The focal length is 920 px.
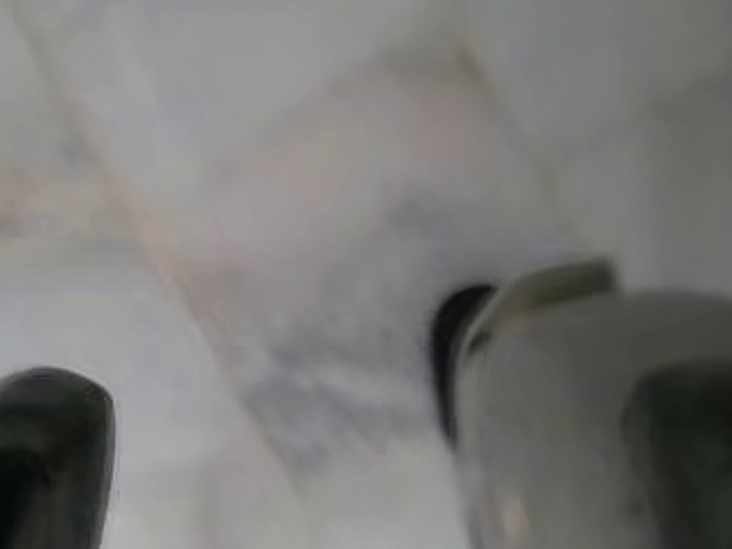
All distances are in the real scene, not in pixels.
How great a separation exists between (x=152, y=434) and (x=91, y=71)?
250mm

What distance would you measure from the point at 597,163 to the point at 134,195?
30.5 centimetres

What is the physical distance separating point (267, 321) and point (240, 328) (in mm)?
19

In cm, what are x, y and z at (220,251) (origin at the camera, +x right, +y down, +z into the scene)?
(-9.8, -1.5, 61.1)

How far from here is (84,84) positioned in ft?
2.00

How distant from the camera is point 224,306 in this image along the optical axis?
0.61 m

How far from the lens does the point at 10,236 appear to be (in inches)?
24.31

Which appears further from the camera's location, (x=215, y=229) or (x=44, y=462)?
(x=215, y=229)

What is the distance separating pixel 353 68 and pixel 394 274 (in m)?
0.14

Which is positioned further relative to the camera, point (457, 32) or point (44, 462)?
point (457, 32)

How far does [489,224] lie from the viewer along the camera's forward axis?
602mm

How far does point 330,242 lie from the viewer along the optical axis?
1.993ft

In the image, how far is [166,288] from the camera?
614 millimetres

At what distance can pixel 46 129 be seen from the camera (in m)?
0.61

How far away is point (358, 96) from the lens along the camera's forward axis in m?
0.60

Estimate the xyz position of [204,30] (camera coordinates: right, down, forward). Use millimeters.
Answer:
(-107, -161, 607)

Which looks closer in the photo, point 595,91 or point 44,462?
point 44,462

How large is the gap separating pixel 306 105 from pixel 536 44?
0.499 feet

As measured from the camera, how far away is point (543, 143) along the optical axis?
0.60m

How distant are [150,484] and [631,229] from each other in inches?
14.42

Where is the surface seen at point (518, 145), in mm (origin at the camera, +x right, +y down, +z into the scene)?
(98, -82, 600)
